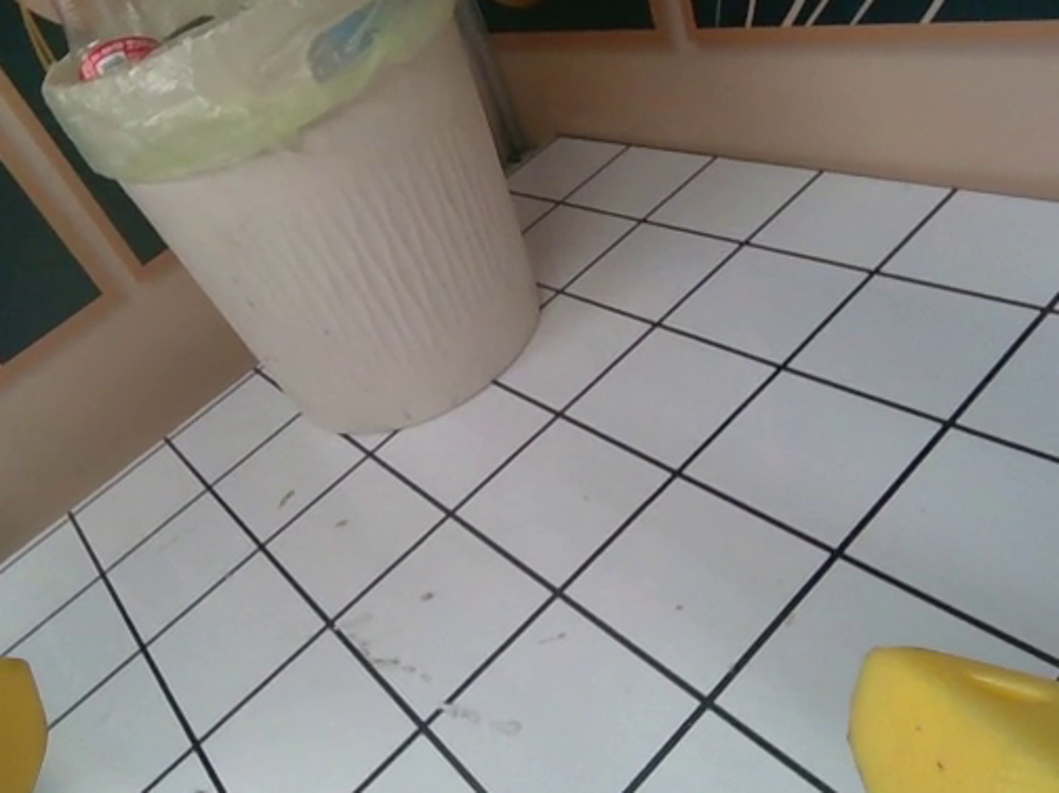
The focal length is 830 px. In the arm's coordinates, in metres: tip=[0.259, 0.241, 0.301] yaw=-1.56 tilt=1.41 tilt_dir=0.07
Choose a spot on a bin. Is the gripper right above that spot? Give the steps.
Bin: pixel (331, 202)
Where the gripper would land: below the image
Gap right in the image ≈ -0.094 m
Gap up in the image ≈ 0.399 m
Image right, in the arm's axes = (cos(yaw), sin(yaw)) = (cos(-1.56), sin(-1.56)) = (0.011, -1.000)
Image up, in the arm's axes = (-sin(yaw), cos(yaw)) = (1.000, 0.011)
Move = gap right × image right + gap up × image up = -0.094 × (0.011, -1.000) + 0.399 × (1.000, 0.011) = (0.398, 0.098) m
Goal = tip + move = (0.259, 0.241) + (0.398, 0.098) = (0.657, 0.339) m
Length of the move = √(0.398² + 0.098²) = 0.410 m
Lined up (within 0.02 m)? 0.410 ≥ 0.02, so no
